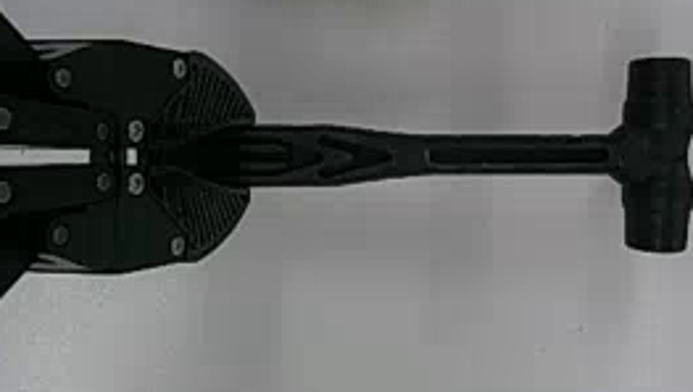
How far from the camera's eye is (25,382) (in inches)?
9.54

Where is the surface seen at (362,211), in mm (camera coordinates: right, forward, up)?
(8, 249, -6)

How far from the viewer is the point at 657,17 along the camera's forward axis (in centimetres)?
25.5

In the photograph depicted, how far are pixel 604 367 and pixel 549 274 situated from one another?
56 mm

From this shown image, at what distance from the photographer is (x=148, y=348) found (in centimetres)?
24.6

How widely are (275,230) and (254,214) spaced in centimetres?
1.1

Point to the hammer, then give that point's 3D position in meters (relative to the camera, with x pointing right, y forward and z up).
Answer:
[520, 156], at (0.055, 0.174, 0.012)

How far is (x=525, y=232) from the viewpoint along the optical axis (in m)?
0.259

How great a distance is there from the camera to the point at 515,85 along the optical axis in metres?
0.251

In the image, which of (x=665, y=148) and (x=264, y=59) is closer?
(x=665, y=148)

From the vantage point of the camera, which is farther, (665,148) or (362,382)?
(362,382)

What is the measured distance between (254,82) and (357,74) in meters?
0.042

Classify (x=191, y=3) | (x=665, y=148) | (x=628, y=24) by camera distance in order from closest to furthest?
(x=665, y=148)
(x=191, y=3)
(x=628, y=24)

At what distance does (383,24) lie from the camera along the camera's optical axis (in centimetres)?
24.2

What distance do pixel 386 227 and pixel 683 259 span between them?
6.05 inches

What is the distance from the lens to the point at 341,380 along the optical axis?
25.6 cm

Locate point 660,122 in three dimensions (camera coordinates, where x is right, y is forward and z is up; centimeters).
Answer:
(10.0, 17.0, 2.3)

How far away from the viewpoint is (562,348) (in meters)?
0.267
